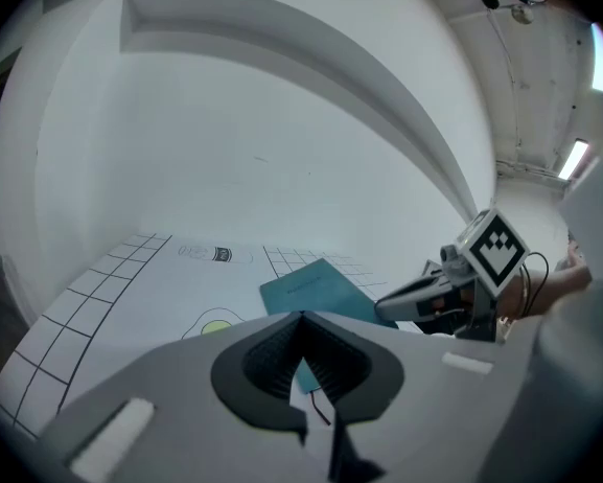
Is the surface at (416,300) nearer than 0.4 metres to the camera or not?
Yep.
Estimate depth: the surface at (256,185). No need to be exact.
Maybe 47 centimetres.
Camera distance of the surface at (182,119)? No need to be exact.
Around 31 centimetres.
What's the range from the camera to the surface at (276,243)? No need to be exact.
Maybe 57 centimetres.
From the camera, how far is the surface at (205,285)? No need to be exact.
Roughly 27 centimetres from the viewpoint.
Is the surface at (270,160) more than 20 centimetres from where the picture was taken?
Yep.
